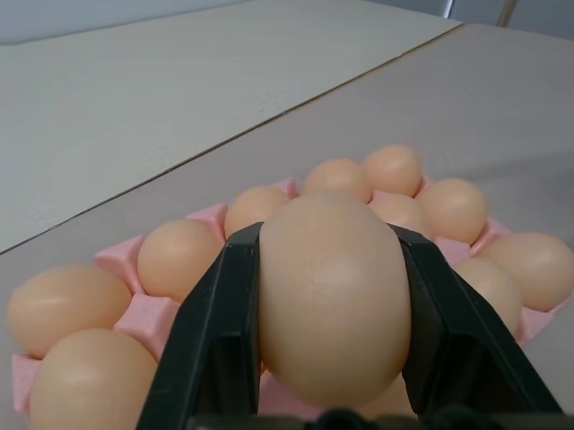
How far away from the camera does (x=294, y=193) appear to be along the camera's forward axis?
207 mm

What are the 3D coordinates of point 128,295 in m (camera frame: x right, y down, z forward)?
(-0.065, 0.033, 0.146)

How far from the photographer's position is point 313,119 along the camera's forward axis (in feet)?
1.102

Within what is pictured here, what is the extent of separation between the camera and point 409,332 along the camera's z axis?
6.9 centimetres

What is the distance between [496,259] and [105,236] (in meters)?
0.212

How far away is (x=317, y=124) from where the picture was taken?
0.330 meters

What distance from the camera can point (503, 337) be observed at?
0.062 meters

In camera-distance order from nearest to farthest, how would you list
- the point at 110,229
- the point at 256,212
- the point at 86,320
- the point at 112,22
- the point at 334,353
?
the point at 334,353, the point at 86,320, the point at 256,212, the point at 110,229, the point at 112,22

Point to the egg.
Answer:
(334, 295)

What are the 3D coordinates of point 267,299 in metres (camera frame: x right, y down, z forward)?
(-0.004, 0.016, 0.070)

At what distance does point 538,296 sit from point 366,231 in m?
0.126

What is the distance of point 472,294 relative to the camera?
0.065m

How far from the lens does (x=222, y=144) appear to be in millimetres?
298

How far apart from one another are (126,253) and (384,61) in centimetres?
43.1

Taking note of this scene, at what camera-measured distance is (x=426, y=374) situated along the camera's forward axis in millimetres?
63

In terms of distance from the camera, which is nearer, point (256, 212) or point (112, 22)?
point (256, 212)

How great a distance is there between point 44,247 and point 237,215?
122 millimetres

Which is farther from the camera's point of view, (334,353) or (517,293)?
(517,293)
